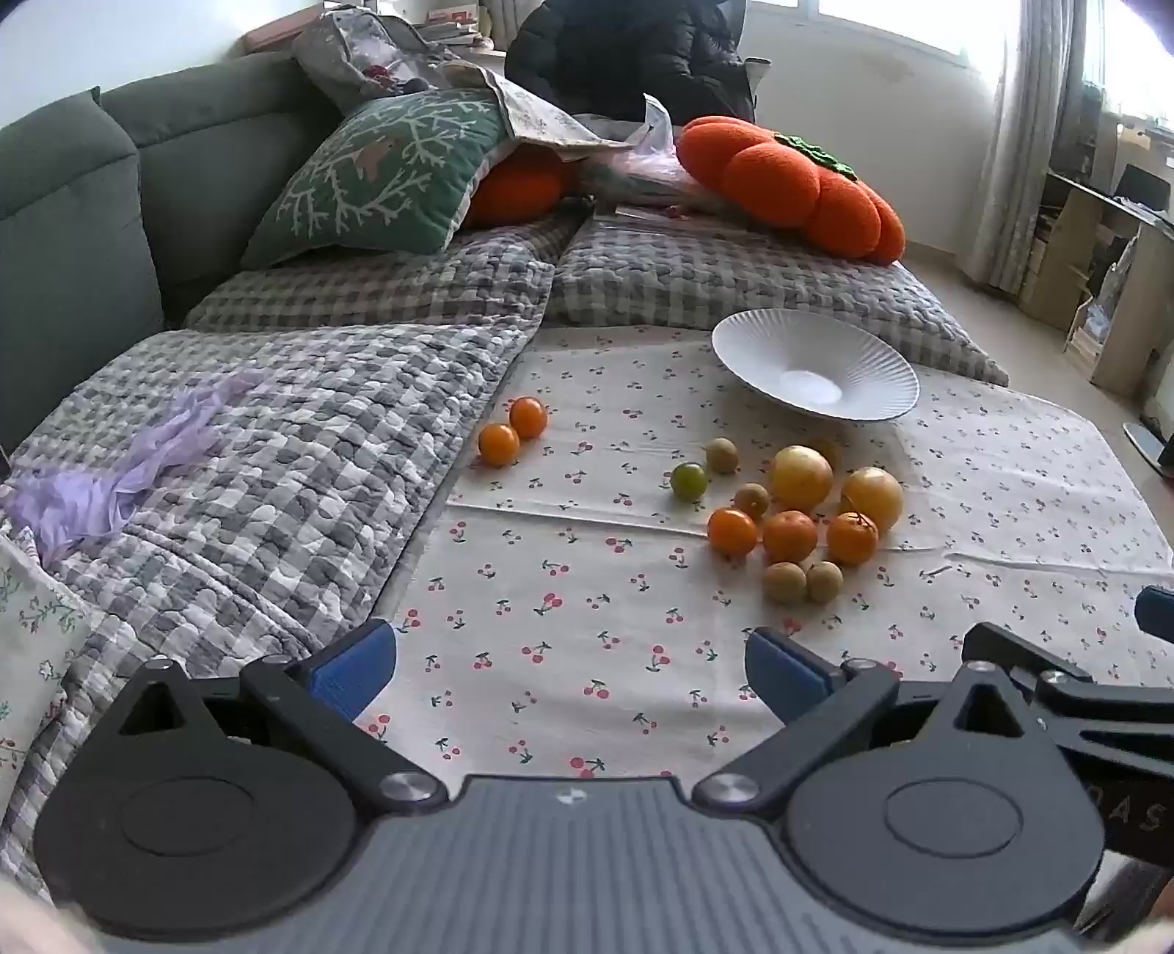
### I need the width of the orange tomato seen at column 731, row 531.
3.6 cm

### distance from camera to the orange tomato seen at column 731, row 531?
35.2 cm

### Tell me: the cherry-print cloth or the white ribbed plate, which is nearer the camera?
the cherry-print cloth

